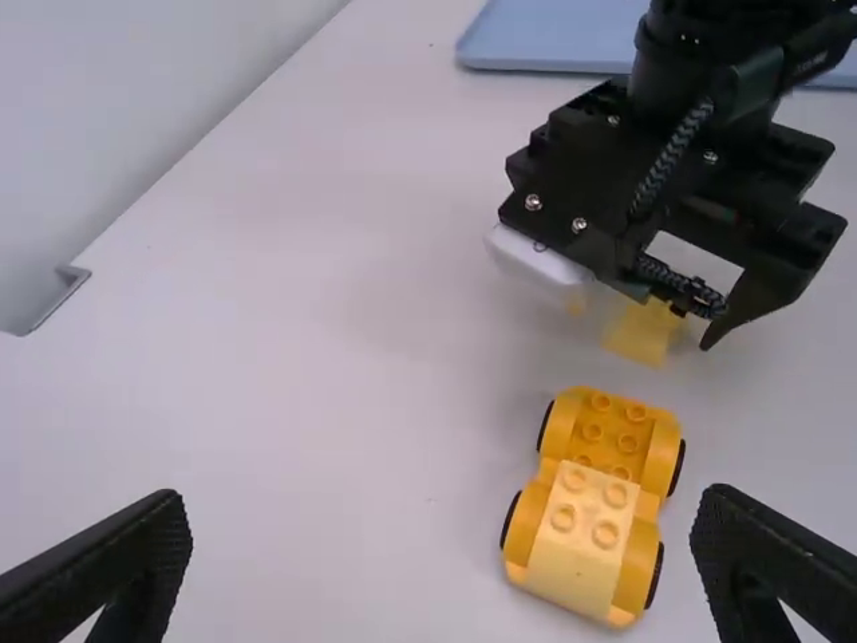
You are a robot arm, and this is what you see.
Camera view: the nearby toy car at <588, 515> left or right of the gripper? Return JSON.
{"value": "right"}

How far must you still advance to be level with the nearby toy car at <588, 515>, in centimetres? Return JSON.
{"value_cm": 7.5}

